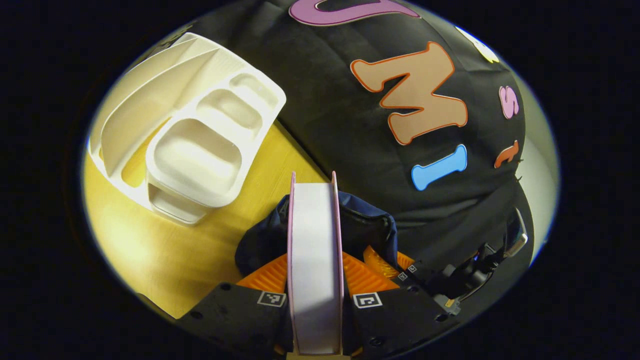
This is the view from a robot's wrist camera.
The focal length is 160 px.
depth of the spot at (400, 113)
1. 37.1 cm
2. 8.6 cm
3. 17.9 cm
1. 37.1 cm

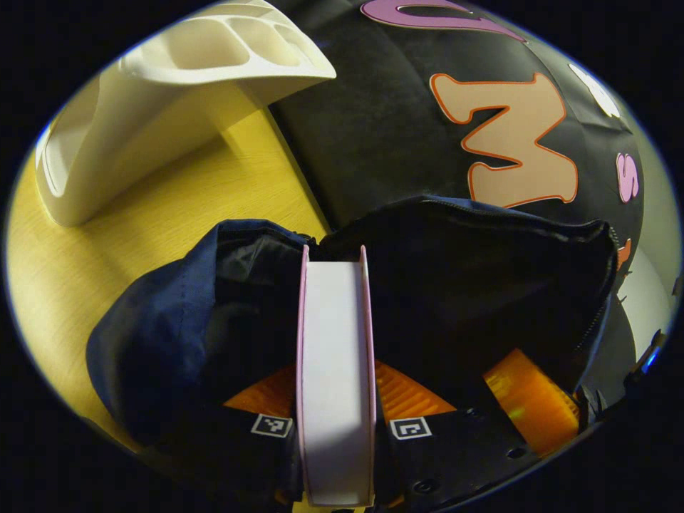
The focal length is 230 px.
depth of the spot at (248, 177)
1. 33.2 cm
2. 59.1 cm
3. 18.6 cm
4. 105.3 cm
1. 33.2 cm

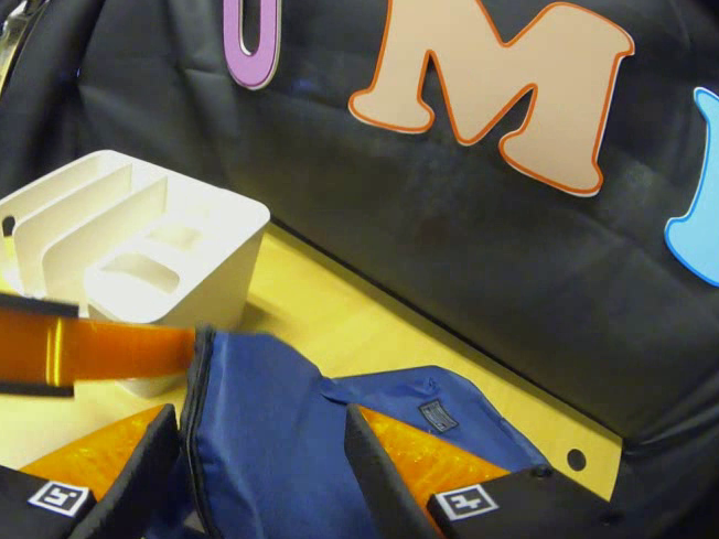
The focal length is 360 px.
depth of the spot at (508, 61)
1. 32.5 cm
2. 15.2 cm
1. 32.5 cm

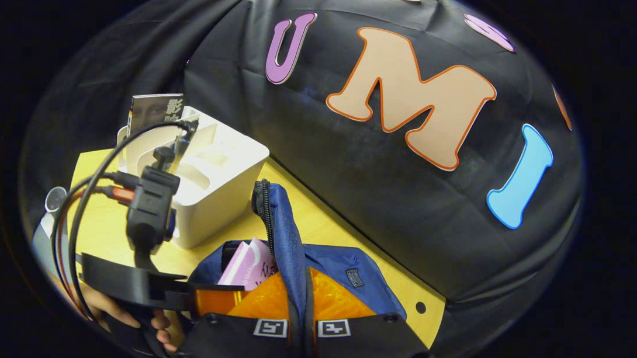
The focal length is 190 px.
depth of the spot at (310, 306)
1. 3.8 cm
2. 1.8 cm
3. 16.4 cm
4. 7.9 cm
4. 7.9 cm

